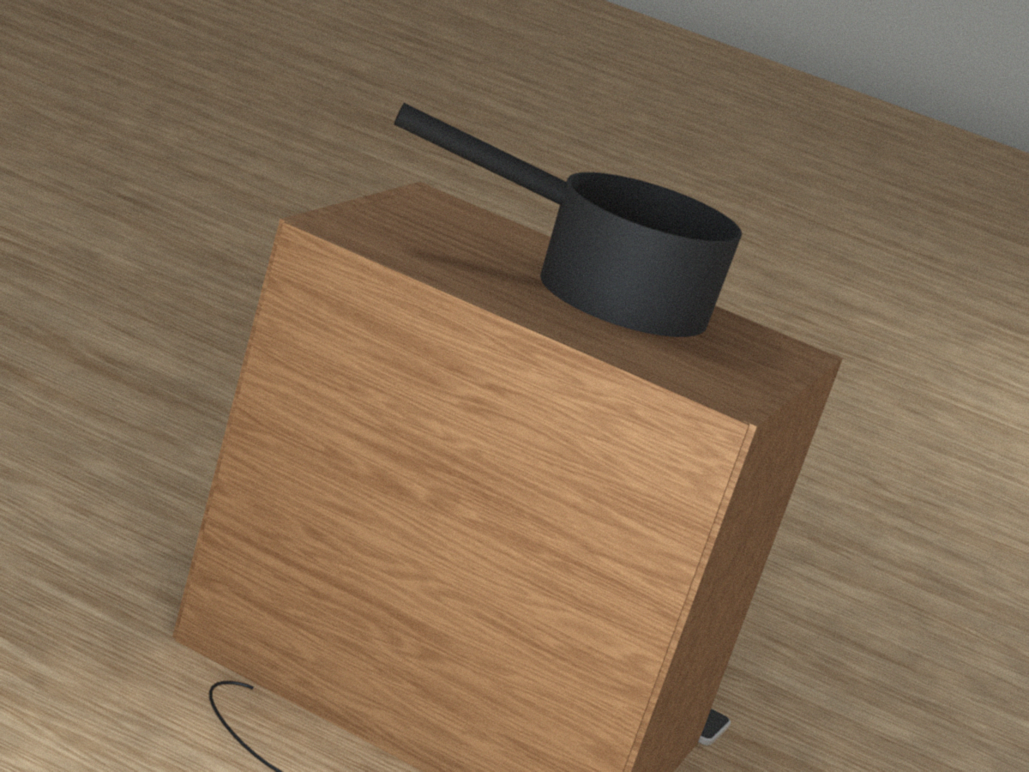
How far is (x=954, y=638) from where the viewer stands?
95.34 inches

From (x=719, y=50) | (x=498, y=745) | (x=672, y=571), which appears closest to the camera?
(x=672, y=571)

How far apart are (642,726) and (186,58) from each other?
2656 millimetres

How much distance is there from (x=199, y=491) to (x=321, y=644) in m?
0.439

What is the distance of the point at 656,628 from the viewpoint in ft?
5.446

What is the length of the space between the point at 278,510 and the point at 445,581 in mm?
179

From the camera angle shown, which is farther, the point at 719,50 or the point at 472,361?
the point at 719,50

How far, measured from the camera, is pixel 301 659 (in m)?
1.821

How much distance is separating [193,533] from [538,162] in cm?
211.8

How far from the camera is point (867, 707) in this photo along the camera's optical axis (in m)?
2.176

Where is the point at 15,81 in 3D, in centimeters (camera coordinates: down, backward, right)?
(-55.5, -349.8, -91.1)

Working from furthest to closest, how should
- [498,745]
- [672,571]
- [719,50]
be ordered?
[719,50], [498,745], [672,571]

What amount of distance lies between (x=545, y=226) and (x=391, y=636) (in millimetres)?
1939

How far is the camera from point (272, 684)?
1.841 m

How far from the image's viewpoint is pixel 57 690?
1.741 meters

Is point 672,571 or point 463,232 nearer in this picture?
point 672,571

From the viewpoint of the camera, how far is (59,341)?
246.8 cm

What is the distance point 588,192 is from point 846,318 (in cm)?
190.2

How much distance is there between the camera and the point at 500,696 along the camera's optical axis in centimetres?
173.9

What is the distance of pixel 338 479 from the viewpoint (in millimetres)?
1760

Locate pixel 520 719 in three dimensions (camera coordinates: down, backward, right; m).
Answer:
(0.302, -1.736, 0.006)

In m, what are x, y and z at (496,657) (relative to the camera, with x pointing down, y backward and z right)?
(0.245, -1.732, -0.016)
